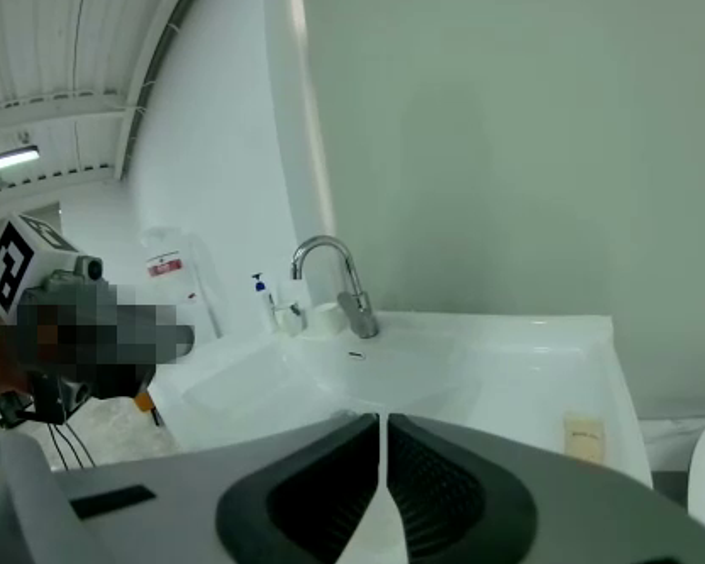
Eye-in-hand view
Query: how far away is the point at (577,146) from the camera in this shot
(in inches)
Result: Maybe 15.8 inches.
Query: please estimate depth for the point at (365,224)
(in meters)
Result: It's roughly 0.819 meters from the lens.
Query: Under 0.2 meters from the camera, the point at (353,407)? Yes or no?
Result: No.
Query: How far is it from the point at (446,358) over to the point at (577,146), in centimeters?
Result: Best guess: 55.6 centimeters.
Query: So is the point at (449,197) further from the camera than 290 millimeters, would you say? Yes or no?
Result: Yes.
